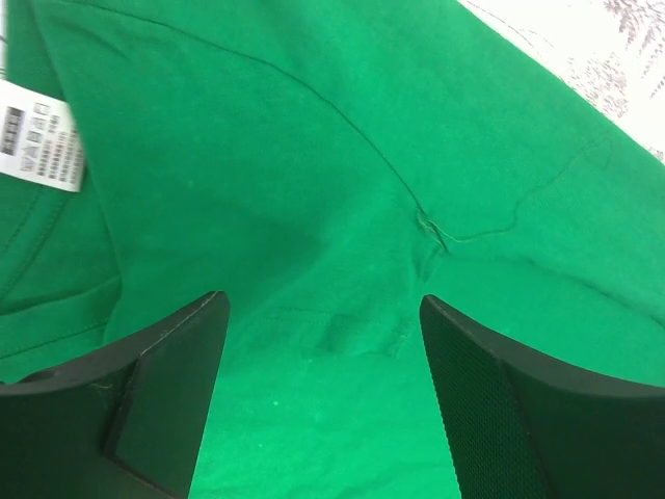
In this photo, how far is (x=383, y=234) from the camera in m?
0.208

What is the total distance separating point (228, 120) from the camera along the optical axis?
6.33 inches

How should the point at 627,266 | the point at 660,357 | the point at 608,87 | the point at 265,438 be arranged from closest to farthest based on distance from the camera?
the point at 265,438 < the point at 608,87 < the point at 627,266 < the point at 660,357

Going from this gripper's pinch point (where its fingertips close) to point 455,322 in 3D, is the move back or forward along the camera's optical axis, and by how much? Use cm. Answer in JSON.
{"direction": "back", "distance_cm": 3.9}

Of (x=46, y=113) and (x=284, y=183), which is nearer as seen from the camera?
(x=46, y=113)

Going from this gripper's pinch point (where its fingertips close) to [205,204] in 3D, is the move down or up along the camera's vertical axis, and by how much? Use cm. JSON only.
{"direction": "up", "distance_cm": 3.8}

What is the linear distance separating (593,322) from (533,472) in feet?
0.985

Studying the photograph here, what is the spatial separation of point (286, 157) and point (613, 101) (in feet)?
0.715

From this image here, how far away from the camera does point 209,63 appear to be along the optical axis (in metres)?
0.152

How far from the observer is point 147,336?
0.326 feet

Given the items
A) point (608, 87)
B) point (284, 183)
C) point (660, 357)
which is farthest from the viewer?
point (660, 357)

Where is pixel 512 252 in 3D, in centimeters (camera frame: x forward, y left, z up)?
(25.1, -11.7, 0.1)

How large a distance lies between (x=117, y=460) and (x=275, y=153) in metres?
0.128

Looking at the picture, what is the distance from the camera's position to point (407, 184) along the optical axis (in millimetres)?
204

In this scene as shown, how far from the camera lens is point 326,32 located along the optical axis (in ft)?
0.538

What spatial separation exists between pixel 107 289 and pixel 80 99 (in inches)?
2.87

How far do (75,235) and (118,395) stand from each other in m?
0.106

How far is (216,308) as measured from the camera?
0.450 feet

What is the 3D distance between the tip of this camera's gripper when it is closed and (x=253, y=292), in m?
0.052

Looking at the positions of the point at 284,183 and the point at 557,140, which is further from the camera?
the point at 557,140

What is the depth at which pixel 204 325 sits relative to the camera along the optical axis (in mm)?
124

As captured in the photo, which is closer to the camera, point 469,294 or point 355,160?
point 355,160

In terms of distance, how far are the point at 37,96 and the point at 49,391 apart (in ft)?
0.391

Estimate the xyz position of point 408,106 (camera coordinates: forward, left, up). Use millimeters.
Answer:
(189, -39, 68)

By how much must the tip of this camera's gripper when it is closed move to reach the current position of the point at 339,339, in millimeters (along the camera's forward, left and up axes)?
(70, -9, -28)

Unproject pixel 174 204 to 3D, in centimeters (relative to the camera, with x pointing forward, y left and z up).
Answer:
(16.4, 6.1, 2.0)

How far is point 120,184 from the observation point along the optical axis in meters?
0.154
